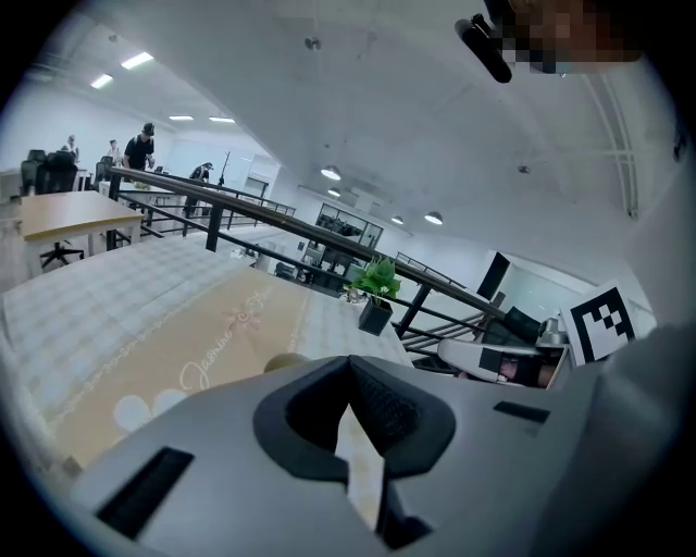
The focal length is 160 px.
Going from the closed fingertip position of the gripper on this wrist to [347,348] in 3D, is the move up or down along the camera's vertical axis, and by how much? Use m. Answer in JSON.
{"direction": "down", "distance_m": 0.176}

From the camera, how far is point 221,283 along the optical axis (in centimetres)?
49.3

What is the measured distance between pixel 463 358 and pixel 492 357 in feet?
0.092

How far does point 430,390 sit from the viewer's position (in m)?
0.060

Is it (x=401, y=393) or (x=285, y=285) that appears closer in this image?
(x=401, y=393)

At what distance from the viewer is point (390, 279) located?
51.7 centimetres

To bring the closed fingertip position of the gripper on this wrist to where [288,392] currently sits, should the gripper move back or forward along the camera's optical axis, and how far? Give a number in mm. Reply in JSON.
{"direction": "back", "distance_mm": 49}

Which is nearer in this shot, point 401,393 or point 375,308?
point 401,393

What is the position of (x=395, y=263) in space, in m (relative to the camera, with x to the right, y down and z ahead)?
(0.286, -0.066, 0.950)

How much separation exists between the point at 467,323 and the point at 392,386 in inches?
61.02

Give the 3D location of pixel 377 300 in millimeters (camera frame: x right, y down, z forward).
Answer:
(113, 95, 592)

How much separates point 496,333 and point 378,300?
1153 millimetres

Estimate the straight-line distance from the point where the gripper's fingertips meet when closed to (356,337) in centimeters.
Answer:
47.8

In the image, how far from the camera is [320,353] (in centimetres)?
42.2

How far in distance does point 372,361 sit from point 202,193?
120.1 centimetres

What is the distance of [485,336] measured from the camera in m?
0.996

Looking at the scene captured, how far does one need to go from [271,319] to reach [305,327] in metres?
0.107

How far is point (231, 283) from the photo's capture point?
52.3cm

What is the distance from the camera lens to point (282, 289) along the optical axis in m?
0.644

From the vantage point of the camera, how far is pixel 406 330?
111.5 cm

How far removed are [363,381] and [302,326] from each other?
442 mm

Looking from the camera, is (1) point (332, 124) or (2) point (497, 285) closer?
(1) point (332, 124)

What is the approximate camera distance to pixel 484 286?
156.95 inches

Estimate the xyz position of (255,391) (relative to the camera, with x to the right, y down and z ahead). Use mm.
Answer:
(-41, 52, 59)

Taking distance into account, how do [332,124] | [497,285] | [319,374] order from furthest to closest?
[497,285], [332,124], [319,374]

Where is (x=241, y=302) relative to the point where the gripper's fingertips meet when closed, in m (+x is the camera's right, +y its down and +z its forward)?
(-0.337, 0.035, 0.350)

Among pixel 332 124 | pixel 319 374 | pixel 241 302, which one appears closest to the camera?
pixel 319 374
